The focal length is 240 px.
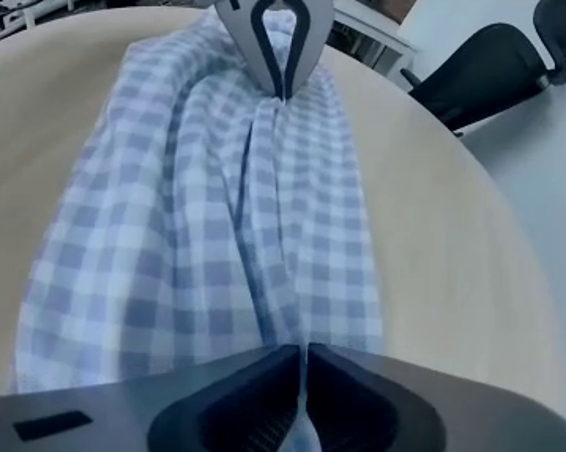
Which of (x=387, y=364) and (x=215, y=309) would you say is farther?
(x=215, y=309)

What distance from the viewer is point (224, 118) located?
17.6 cm

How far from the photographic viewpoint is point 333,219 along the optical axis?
16.1 cm

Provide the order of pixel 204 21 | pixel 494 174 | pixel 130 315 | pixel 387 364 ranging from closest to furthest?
pixel 387 364, pixel 130 315, pixel 204 21, pixel 494 174

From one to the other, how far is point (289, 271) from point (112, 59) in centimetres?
27.9

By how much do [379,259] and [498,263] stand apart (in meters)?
0.193

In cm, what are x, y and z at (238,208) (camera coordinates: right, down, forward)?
(-2.7, -1.0, 14.3)

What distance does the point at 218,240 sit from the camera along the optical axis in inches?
5.20

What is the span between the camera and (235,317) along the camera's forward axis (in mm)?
115

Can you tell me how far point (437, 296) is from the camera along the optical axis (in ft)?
0.526

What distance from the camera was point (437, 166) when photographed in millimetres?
274

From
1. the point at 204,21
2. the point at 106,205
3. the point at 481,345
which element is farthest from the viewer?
the point at 204,21

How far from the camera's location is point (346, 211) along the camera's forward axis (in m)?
0.168

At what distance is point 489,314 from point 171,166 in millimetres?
290

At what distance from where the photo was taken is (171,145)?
15.1 centimetres

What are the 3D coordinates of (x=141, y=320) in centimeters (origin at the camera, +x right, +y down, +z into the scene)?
(-6.9, 4.5, 10.4)

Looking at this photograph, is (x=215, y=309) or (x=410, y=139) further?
(x=410, y=139)

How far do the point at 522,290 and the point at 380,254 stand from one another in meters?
0.238

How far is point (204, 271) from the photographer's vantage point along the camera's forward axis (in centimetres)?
12.4

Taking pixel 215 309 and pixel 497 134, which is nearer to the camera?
pixel 215 309

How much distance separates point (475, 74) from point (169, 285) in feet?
2.220

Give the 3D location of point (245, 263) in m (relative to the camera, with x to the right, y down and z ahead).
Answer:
(-0.022, 0.021, 0.135)

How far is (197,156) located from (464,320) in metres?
0.235
